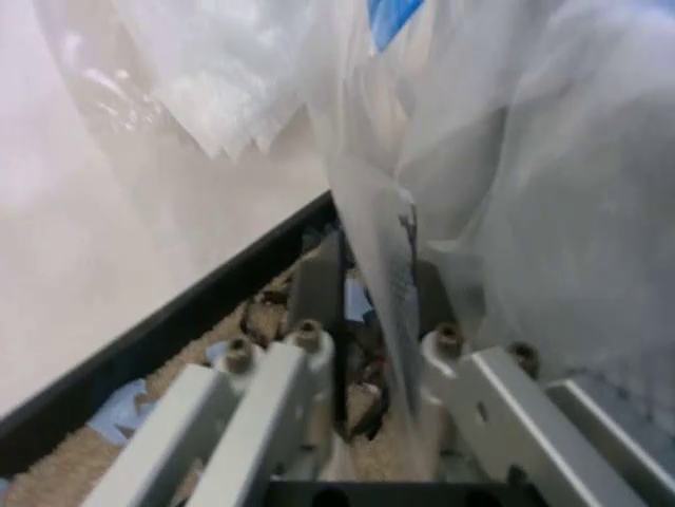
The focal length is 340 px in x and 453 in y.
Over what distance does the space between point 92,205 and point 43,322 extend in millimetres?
81

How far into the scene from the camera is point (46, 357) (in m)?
0.28

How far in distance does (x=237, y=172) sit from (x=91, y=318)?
157mm

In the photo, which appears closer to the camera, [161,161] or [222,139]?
[222,139]

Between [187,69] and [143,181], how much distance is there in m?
0.14

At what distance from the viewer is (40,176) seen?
228 mm

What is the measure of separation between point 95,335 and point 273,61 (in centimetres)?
24.1

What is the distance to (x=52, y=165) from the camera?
23.0 centimetres

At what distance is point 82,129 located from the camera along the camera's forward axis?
235mm

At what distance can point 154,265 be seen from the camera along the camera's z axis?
31.0cm

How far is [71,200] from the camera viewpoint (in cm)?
24.5

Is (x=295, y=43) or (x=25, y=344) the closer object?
(x=295, y=43)

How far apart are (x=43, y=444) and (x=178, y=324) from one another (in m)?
0.13

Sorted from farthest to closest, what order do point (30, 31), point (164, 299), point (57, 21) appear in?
point (164, 299), point (30, 31), point (57, 21)

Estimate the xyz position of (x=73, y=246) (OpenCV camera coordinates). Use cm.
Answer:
(-19.9, -0.5, 25.8)

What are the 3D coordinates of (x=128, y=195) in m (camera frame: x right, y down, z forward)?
(-0.165, -0.035, 0.271)

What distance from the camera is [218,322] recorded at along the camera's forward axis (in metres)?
0.38

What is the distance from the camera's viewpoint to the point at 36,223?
23.7 cm

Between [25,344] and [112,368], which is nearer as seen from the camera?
[25,344]

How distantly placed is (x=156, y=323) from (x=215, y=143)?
214 millimetres

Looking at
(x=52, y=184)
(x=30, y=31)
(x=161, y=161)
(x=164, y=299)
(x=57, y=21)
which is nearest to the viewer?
(x=57, y=21)

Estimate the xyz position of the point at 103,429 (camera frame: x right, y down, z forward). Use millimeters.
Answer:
(-213, 120, 313)

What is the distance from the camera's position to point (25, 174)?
223mm
